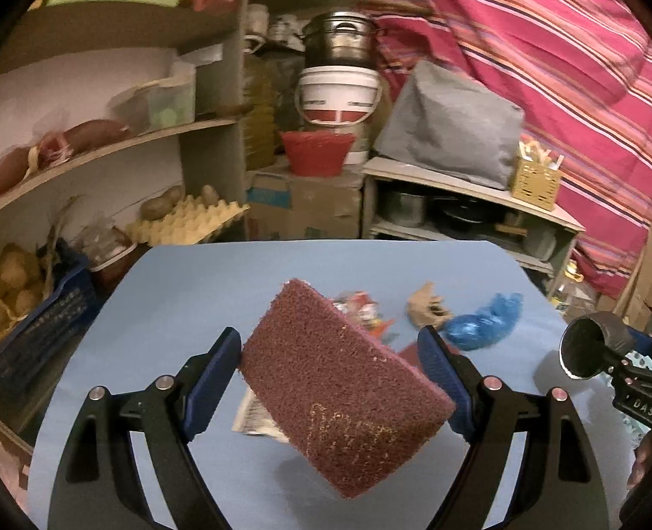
Please give distance of the spot at pixel <252, 238> from the spot at pixel <125, 199>. (Unit: millimetres) 436 mm
Which is closer to where the photo was taken from, the spot at pixel <125, 199> or the spot at pixel <252, 238>? the spot at pixel <125, 199>
For the blue table seen at <179, 297> and the egg tray seen at <188, 221>, whose distance to the camera is larger? the egg tray
At what distance from the camera does the spot at pixel <416, 263> appear, in millimetres? 411 mm
Which one is closer to the lens, the spot at pixel <184, 79> or the spot at pixel <407, 330>, in this image? the spot at pixel <407, 330>
What's the distance from my viewpoint to the spot at pixel <238, 362>, in millimetres? 101 mm
From the camera, how far is the spot at pixel <284, 408>, in millimetres? 85 mm
